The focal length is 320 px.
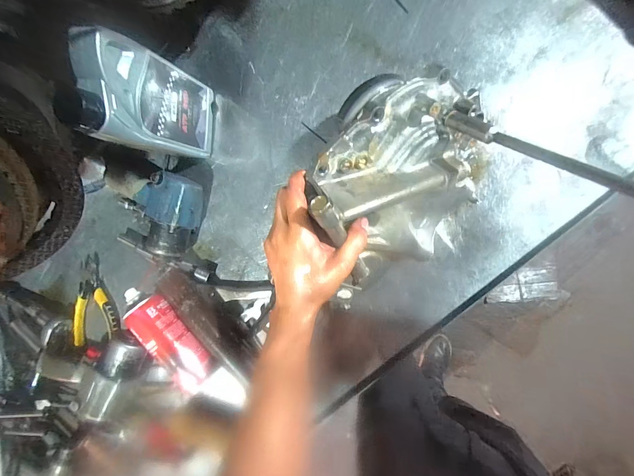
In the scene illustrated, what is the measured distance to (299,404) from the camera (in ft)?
1.165

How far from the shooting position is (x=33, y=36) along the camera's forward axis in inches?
11.57

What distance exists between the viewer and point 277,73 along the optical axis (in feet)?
1.715

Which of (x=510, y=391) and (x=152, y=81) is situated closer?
(x=152, y=81)

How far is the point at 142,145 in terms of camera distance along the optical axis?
42.9 centimetres

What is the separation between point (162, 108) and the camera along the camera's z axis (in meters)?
0.435

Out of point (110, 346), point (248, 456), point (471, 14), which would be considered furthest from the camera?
point (110, 346)

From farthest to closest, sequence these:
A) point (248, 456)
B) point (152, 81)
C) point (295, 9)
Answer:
1. point (295, 9)
2. point (152, 81)
3. point (248, 456)

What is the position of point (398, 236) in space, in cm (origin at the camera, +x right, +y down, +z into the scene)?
(9.6, -0.1, 37.9)

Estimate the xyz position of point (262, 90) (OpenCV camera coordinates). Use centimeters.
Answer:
(-9.0, -24.2, 52.6)

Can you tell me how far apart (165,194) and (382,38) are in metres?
0.415

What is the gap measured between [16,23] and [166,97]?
6.67 inches

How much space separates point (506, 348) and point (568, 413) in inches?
13.45

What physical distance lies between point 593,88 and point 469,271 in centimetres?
30.6

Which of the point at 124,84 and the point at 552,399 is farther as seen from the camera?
the point at 552,399

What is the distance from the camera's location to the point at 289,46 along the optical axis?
520 mm

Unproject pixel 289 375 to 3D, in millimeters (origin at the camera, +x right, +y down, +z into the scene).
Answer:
(-29, 148, 347)

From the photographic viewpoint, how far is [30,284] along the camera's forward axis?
61.8 centimetres

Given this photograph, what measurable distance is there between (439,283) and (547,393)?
1161mm

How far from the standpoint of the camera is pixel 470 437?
1.793 feet

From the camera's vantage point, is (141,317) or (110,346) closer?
(141,317)

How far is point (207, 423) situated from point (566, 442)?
1.392 meters

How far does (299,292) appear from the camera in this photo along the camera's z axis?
332 mm
